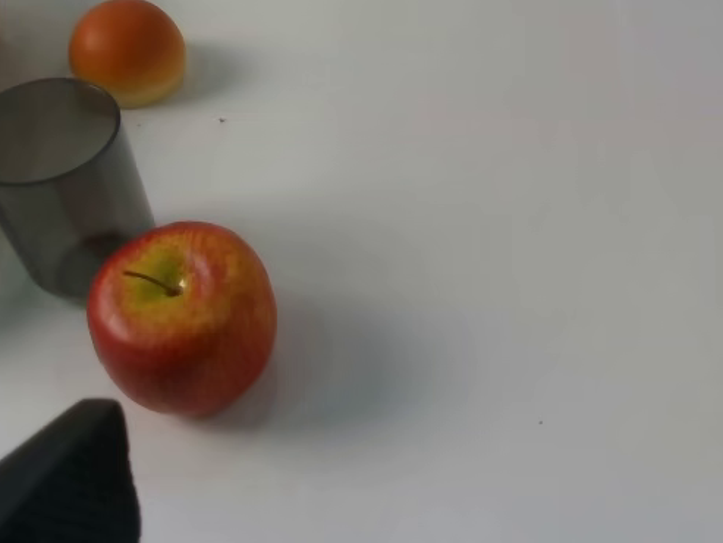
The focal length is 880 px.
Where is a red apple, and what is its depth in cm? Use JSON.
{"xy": [181, 317], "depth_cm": 35.9}
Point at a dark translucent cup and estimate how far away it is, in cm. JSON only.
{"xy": [56, 184], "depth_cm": 37.5}
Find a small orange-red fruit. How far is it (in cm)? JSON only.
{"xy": [129, 52], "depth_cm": 51.7}
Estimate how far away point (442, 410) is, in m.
0.401
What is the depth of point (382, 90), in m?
0.551
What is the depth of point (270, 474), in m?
0.381
